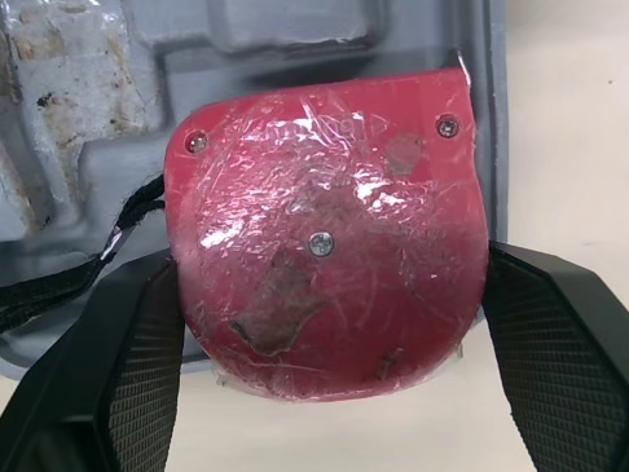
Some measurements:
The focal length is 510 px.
viewer distance to the red tape measure at (325, 250): 0.088 meters
point (431, 313) camera distance: 0.087 meters
point (309, 219) camera range: 0.088 meters
3D distance between point (400, 13) and the red tape measure at (325, 250): 0.056 meters
